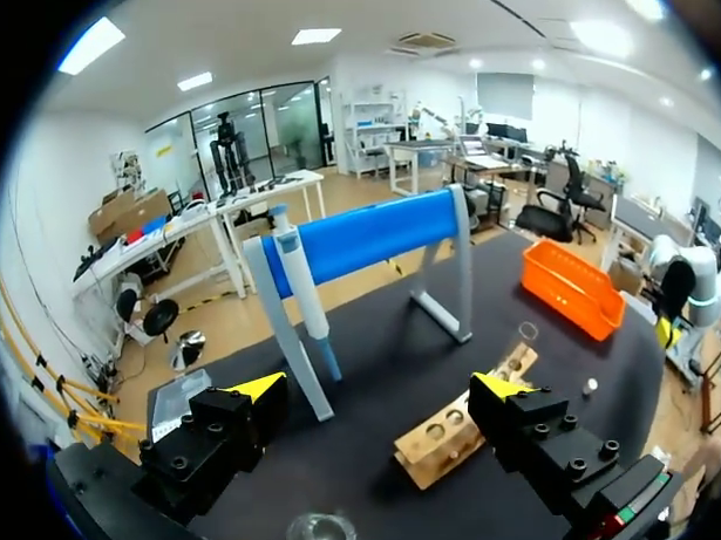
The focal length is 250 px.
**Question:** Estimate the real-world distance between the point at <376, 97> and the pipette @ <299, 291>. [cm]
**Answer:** 493 cm

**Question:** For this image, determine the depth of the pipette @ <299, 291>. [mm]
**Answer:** 241 mm

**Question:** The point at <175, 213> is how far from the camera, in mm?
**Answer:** 3069 mm

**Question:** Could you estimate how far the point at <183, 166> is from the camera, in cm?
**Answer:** 403 cm

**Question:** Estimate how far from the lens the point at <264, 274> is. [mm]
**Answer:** 244 mm

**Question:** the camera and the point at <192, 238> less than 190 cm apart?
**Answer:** No

